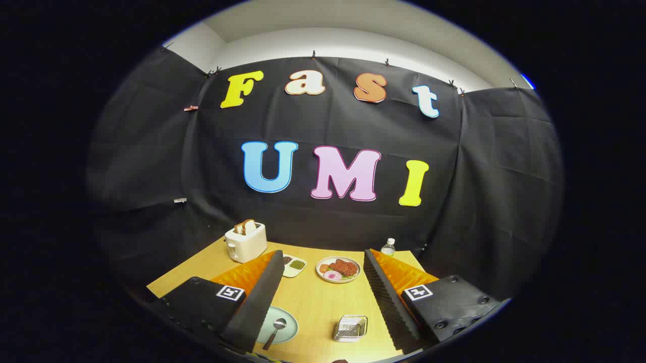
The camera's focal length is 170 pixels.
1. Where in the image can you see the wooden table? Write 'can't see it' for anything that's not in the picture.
x=313, y=302
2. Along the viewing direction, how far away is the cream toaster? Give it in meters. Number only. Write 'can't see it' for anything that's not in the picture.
0.636
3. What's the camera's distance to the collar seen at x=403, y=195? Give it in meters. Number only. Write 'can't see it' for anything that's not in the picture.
can't see it
